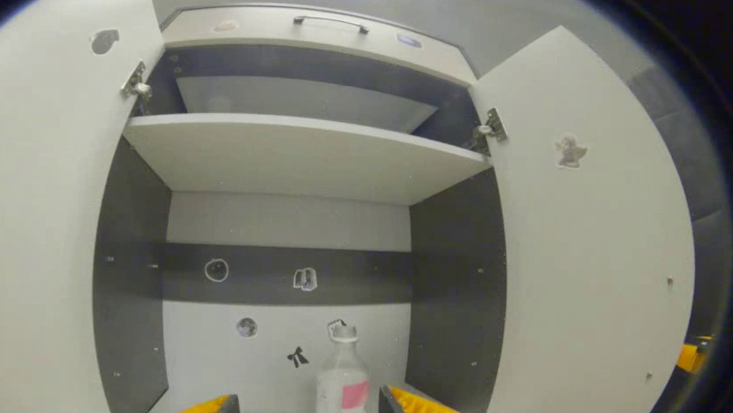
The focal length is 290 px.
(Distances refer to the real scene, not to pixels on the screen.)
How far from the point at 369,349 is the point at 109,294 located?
0.477m

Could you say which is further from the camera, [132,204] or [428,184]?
[428,184]

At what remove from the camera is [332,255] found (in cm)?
53.1

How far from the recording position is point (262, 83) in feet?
1.404

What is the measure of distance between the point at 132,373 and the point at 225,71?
0.543 metres

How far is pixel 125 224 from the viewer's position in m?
0.260

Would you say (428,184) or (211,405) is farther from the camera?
(428,184)

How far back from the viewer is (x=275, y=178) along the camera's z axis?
45.8cm

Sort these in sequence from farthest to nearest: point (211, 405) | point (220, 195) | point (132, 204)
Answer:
point (220, 195)
point (132, 204)
point (211, 405)

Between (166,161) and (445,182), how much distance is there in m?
0.457

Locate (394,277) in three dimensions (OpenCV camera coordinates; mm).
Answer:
(61, 162, 566)

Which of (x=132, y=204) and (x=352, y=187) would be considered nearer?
(x=132, y=204)

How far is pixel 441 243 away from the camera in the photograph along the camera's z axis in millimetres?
512

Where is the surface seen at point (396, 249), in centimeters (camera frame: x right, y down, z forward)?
(6.6, 10.1, 58.8)

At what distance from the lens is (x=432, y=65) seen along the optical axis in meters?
0.422

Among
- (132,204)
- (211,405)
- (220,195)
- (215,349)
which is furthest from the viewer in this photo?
(220,195)

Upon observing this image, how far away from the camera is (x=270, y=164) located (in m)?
0.408

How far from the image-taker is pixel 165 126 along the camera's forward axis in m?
0.260

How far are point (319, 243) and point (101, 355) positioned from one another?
0.426 meters

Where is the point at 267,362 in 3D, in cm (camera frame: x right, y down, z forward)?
(-17.2, 32.2, 41.9)

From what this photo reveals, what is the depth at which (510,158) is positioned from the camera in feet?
1.181

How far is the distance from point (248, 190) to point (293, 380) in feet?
1.407

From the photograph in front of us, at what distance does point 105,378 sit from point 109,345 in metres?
0.048
